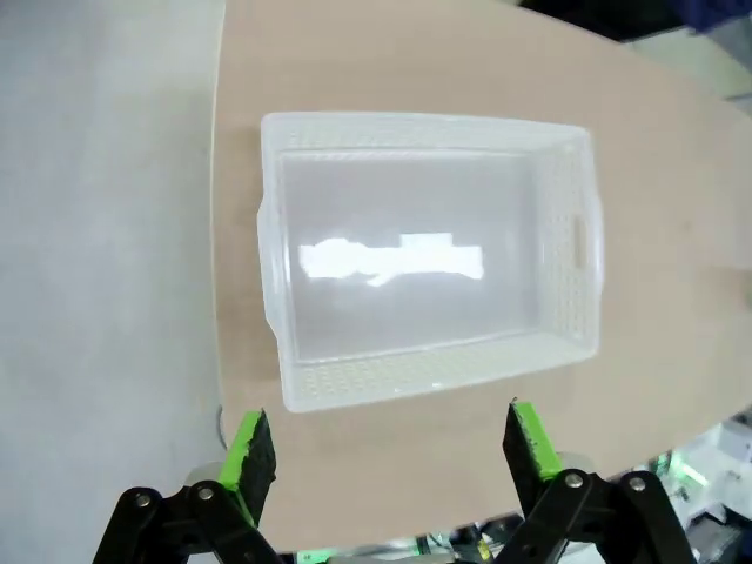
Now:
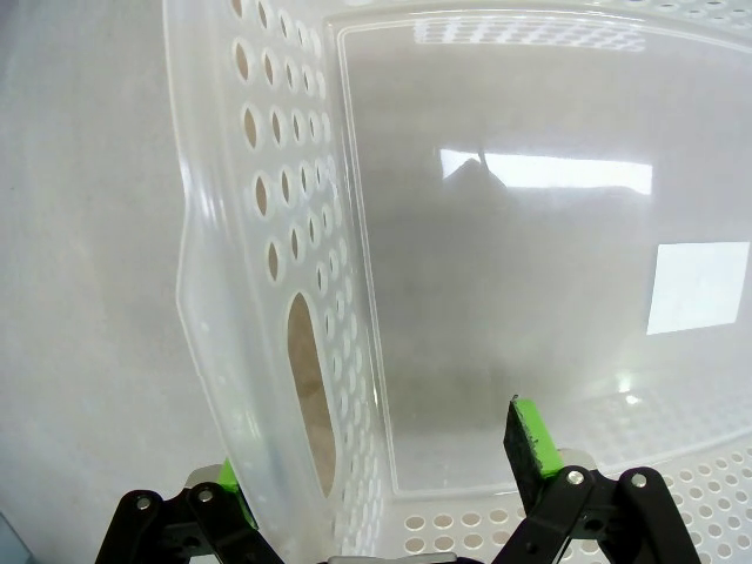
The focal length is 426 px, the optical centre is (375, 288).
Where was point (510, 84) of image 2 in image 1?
[338, 178]
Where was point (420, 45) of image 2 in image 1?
[307, 164]
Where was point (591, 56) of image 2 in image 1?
[369, 166]
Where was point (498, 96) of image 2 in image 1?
[334, 183]
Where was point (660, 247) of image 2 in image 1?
[403, 237]
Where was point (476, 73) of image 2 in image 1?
[326, 174]
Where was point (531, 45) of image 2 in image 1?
[347, 164]
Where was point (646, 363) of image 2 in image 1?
[407, 289]
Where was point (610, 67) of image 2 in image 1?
[377, 170]
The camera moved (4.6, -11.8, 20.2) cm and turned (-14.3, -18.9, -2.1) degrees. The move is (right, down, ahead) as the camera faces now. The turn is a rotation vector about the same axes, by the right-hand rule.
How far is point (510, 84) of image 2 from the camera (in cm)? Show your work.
Same point in image 1: (338, 178)
Lens distortion: too large to triangulate
Depth ≈ 11.4 cm
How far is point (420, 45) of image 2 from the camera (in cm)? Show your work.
Same point in image 1: (307, 164)
Lens distortion: too large to triangulate
Depth ≈ 11.2 cm
